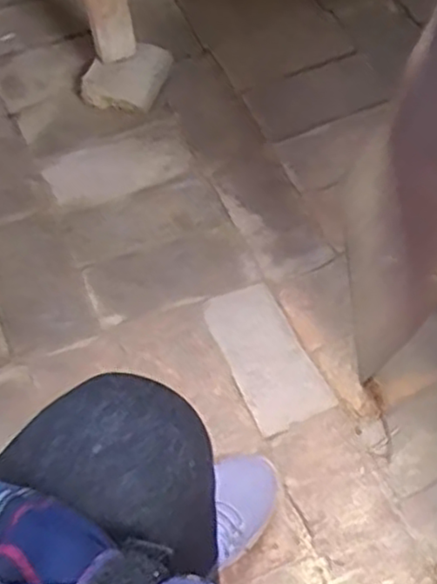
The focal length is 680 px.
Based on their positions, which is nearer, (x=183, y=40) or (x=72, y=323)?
(x=72, y=323)

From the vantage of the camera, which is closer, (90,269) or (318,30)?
(90,269)

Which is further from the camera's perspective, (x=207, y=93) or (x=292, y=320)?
(x=207, y=93)

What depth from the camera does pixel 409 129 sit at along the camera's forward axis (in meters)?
0.812

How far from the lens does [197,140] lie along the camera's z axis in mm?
1116

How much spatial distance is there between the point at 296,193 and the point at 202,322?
0.268 m

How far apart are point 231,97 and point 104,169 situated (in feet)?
0.816

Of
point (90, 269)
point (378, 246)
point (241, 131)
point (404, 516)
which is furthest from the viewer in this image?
point (241, 131)

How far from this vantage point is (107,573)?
269 mm

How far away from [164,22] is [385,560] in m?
0.944

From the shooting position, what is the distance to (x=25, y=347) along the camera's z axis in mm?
923

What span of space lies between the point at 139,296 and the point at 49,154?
30.4 cm

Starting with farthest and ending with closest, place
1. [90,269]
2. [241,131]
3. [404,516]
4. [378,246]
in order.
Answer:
[241,131] → [90,269] → [378,246] → [404,516]

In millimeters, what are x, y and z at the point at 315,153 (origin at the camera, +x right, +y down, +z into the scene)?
(159, -224, 1095)

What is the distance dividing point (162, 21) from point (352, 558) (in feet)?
3.063

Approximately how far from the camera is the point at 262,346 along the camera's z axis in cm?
91.9

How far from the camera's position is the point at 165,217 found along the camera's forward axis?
3.418 feet

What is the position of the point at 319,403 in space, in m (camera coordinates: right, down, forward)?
(0.133, 0.144, 0.879)

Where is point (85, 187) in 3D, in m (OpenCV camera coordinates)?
(-0.200, -0.159, 1.064)

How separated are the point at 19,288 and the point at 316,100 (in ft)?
1.856

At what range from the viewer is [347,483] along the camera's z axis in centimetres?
82.3

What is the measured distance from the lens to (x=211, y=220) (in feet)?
3.400

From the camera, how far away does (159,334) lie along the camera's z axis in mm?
929
